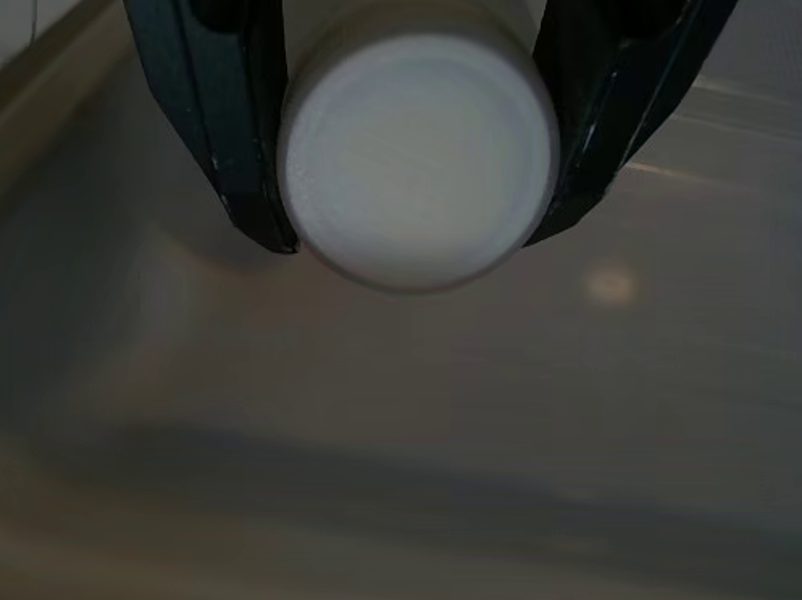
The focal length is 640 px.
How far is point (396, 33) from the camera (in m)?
0.072
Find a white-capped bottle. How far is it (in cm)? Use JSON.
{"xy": [415, 160], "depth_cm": 7.8}
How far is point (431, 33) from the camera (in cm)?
7.2
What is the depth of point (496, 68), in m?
0.072
